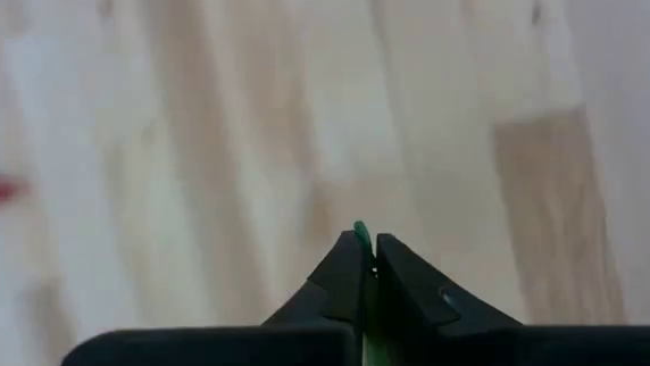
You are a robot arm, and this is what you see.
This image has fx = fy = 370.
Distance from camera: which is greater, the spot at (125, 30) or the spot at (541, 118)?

spot at (125, 30)

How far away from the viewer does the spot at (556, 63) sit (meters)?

0.174

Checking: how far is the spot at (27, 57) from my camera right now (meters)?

0.221

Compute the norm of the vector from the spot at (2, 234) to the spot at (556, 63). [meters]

0.328

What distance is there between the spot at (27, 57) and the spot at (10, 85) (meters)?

0.020

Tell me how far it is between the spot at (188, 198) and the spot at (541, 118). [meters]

0.190

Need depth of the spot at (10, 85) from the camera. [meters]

0.224

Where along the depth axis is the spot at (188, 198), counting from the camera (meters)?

0.209

